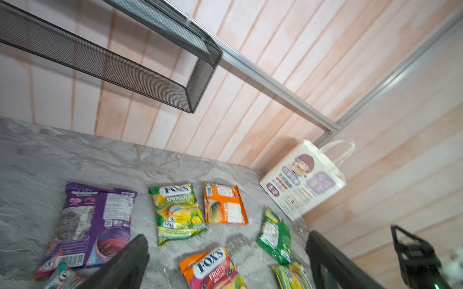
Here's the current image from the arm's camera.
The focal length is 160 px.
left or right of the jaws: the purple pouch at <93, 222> left
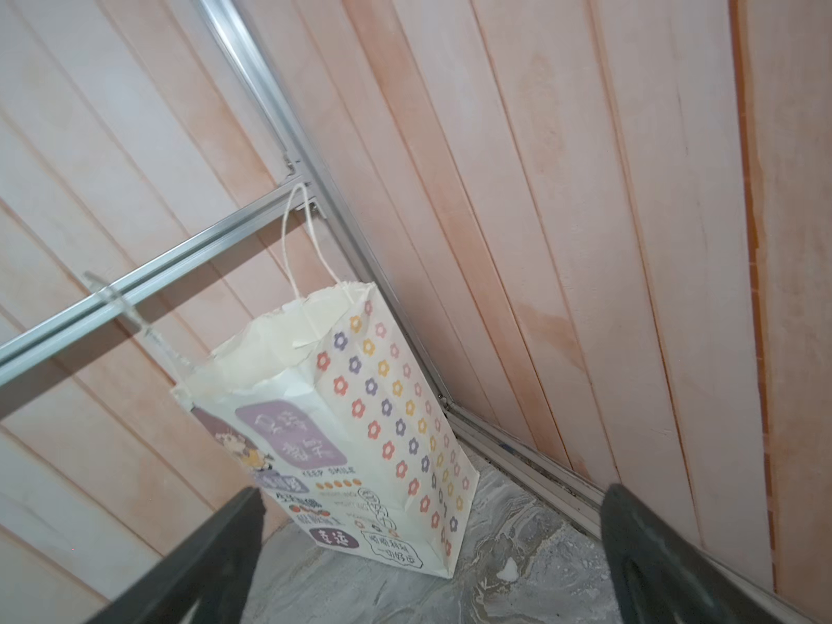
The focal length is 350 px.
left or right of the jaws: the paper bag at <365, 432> left
